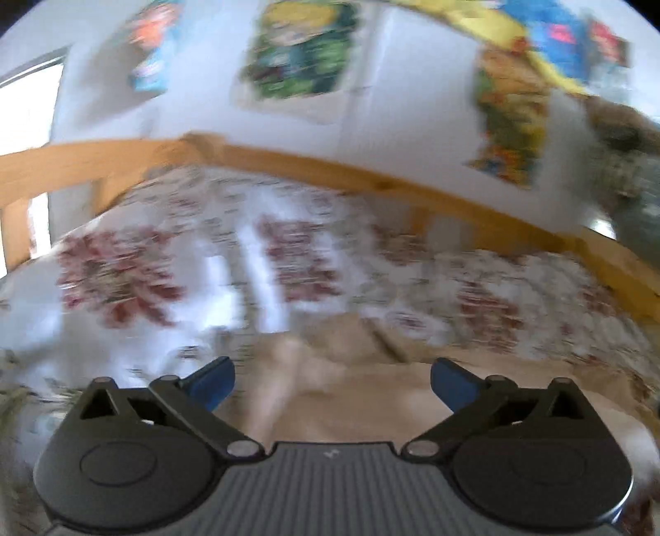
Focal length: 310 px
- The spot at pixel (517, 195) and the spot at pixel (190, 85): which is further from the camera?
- the spot at pixel (517, 195)
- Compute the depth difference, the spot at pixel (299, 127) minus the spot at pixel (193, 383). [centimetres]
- about 55.6 cm
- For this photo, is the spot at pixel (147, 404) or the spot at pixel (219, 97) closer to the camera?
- the spot at pixel (147, 404)
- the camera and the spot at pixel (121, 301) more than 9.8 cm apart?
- yes
